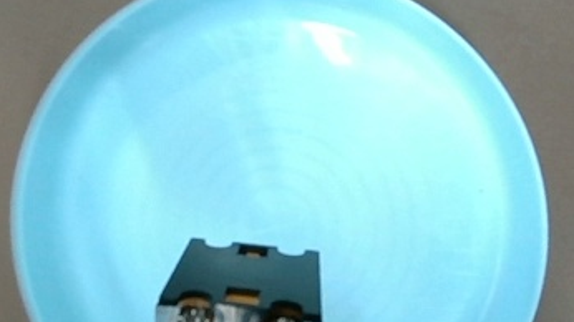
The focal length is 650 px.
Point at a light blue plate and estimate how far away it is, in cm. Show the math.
Position in the image: (287, 107)
Edges: (19, 162), (547, 232)
Size in the image = √((547 − 19)² + (232 − 162)²) = 533 px
Actual size ≈ 18.4 cm
Depth = focal length × actual size ÷ size in the image = 650 × 18.4 ÷ 533 = 22.4 cm
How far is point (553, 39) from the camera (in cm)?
22.6
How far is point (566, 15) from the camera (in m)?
0.23
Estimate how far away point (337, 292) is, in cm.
23.8
